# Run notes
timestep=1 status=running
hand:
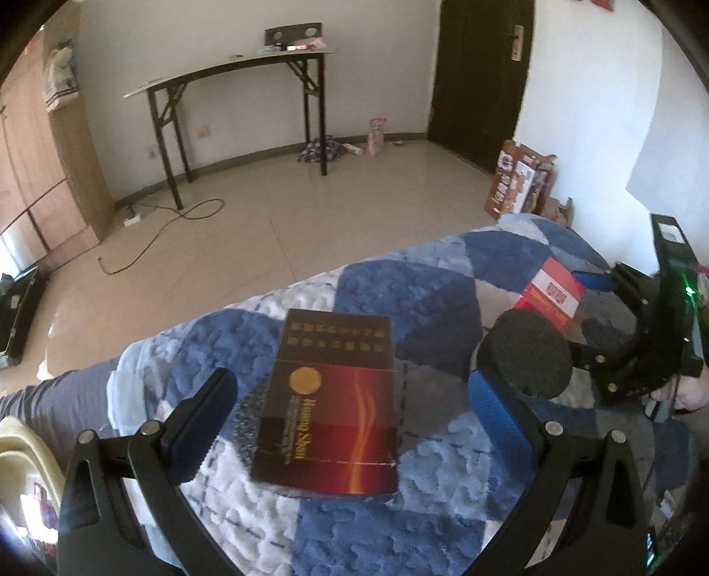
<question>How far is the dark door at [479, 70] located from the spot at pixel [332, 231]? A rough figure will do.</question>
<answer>about 1.45 m</answer>
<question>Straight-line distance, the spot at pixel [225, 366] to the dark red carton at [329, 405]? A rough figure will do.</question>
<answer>about 0.12 m</answer>
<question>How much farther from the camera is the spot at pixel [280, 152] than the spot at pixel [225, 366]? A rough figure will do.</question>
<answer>about 1.43 m</answer>
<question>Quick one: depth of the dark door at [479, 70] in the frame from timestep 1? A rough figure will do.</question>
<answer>about 1.16 m</answer>
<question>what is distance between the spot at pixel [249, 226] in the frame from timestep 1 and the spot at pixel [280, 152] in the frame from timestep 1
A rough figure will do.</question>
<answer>about 0.81 m</answer>
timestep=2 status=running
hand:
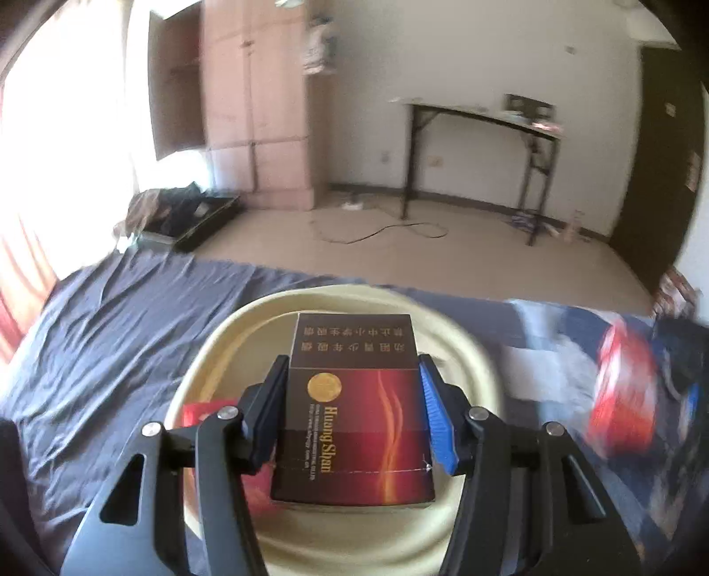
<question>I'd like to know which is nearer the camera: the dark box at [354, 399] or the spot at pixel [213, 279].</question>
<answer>the dark box at [354, 399]</answer>
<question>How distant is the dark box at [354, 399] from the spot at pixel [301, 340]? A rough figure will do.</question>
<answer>about 0.04 m</answer>
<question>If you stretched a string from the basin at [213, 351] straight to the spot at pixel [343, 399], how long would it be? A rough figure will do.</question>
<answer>about 0.17 m</answer>
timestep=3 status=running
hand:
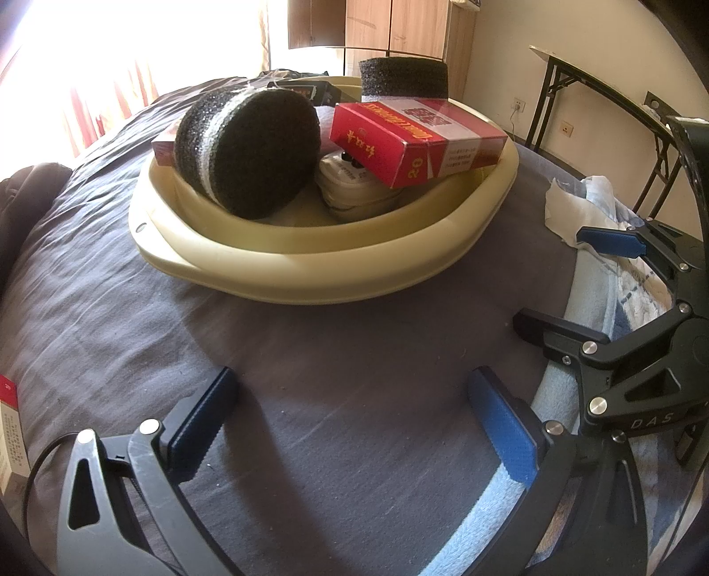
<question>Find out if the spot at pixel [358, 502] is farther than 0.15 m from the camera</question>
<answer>no</answer>
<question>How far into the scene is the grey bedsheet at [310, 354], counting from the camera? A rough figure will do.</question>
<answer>about 0.11 m</answer>
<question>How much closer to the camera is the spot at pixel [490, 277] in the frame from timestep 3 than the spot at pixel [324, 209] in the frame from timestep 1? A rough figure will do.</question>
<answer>1.06 m</answer>
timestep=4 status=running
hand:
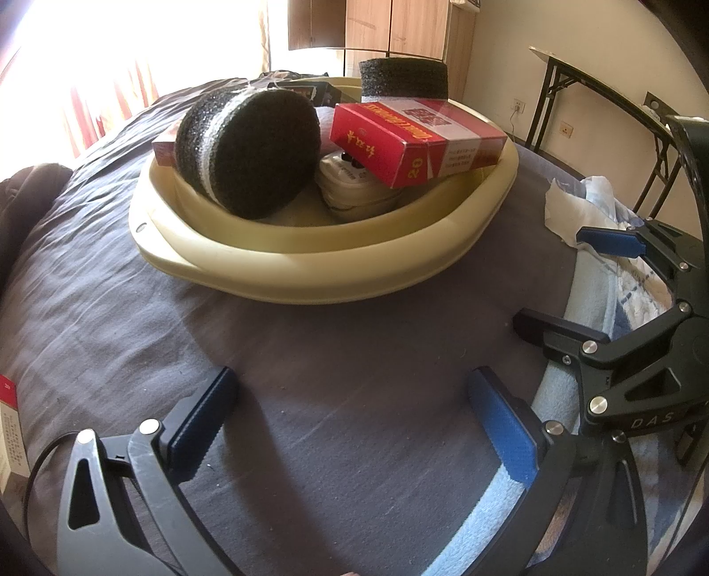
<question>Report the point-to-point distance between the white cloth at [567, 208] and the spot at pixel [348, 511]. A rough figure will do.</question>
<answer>about 0.24 m</answer>
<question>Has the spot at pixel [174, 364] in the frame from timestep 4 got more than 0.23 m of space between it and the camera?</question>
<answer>no</answer>
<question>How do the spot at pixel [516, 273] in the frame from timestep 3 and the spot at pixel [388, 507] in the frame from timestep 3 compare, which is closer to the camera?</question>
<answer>the spot at pixel [388, 507] in the frame from timestep 3</answer>
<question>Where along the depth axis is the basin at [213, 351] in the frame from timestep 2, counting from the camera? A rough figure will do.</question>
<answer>about 0.22 m</answer>
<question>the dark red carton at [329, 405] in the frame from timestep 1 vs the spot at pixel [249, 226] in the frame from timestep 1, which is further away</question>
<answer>the spot at pixel [249, 226] in the frame from timestep 1</answer>
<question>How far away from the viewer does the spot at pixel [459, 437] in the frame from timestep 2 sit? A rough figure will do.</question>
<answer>about 0.07 m</answer>
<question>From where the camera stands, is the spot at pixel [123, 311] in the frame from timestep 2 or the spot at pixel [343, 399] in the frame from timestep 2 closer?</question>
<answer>the spot at pixel [343, 399] in the frame from timestep 2</answer>
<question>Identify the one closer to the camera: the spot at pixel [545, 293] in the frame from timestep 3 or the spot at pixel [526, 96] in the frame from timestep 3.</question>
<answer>the spot at pixel [545, 293] in the frame from timestep 3</answer>
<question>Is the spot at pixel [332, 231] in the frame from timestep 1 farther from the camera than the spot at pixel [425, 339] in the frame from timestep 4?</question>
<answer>yes</answer>
